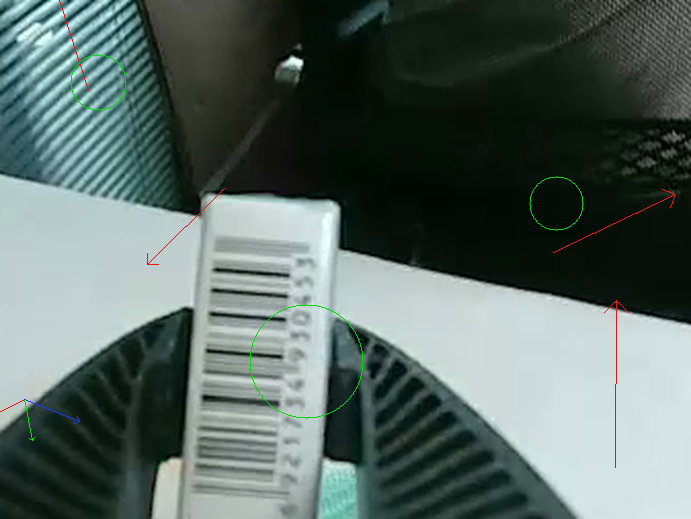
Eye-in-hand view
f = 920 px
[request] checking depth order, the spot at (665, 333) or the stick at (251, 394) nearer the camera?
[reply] The stick at (251, 394).
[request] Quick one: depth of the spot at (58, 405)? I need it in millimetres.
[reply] About 104 millimeters.
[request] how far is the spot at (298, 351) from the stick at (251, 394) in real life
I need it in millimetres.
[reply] About 8 millimeters.
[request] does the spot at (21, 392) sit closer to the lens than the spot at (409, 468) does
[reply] No.
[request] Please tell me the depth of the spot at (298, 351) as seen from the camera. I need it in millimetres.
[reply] About 122 millimeters.
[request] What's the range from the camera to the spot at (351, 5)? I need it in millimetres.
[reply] About 888 millimeters.
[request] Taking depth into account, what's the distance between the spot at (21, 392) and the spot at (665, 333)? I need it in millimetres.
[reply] About 373 millimeters.
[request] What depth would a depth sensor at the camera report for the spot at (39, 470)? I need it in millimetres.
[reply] About 95 millimeters.
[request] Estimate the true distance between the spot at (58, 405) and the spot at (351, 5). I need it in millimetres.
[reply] About 829 millimeters.
